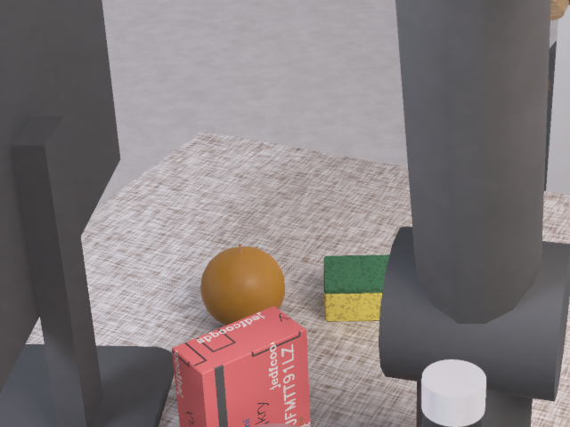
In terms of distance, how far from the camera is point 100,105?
3.651 feet

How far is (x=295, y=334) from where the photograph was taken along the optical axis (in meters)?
0.808

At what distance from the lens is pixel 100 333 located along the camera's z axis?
114.0 cm

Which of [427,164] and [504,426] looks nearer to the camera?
[427,164]

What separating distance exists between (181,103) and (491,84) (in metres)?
3.280

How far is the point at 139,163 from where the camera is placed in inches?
135.70

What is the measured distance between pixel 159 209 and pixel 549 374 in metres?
0.705

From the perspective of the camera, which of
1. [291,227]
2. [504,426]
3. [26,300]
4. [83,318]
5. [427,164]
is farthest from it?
[291,227]

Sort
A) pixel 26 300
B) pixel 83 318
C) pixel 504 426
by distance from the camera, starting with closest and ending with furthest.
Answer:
pixel 504 426, pixel 26 300, pixel 83 318

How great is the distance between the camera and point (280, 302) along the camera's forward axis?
3.682ft

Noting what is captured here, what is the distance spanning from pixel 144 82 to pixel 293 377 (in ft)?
10.831

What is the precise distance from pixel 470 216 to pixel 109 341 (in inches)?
21.17

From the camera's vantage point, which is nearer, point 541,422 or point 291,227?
point 541,422

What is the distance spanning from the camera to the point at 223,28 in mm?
4522

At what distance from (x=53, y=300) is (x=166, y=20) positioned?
382.4cm

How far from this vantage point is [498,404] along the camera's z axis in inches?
31.23

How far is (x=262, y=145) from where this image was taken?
1.520 metres

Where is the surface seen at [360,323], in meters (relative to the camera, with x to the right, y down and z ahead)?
(0.074, 0.108, 1.137)

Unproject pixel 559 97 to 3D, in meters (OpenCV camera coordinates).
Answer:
(0.470, -0.199, 1.990)

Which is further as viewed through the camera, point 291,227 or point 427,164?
point 291,227

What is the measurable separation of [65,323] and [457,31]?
46.4 centimetres

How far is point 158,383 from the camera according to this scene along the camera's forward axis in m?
1.044

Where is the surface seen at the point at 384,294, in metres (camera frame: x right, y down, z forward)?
(0.066, 0.054, 0.771)
